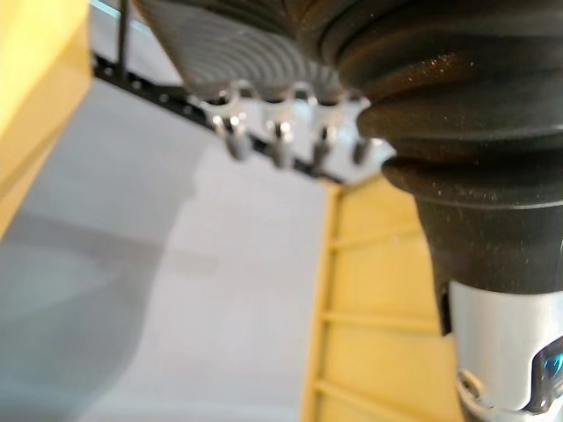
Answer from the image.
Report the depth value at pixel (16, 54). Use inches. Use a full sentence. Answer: The camera sees pixel (16, 54) at a depth of 10.4 in.
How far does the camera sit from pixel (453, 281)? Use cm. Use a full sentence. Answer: The camera is separated from pixel (453, 281) by 6.1 cm.
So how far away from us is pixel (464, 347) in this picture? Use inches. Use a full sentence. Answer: Pixel (464, 347) is at a depth of 2.5 in.
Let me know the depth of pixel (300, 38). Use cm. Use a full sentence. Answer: Seen from the camera, pixel (300, 38) lies at a depth of 6.8 cm.
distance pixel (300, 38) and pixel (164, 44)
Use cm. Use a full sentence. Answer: The real-world distance between pixel (300, 38) and pixel (164, 44) is approximately 4.3 cm.
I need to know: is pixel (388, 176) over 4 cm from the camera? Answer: yep
